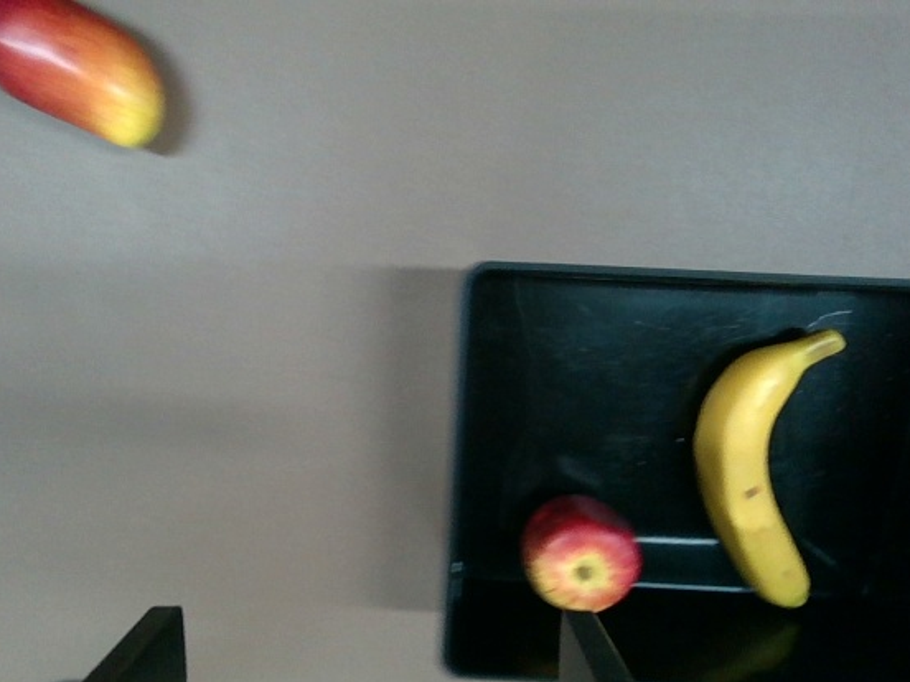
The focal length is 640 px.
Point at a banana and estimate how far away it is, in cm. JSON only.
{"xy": [747, 463], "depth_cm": 39.8}
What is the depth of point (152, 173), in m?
0.408
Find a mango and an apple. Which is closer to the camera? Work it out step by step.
Mango: at (66, 70), depth ≈ 34.6 cm
Apple: at (579, 554), depth ≈ 39.2 cm
Depths: 34.6 < 39.2
Closer: mango
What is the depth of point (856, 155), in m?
0.384
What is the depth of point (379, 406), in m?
0.441
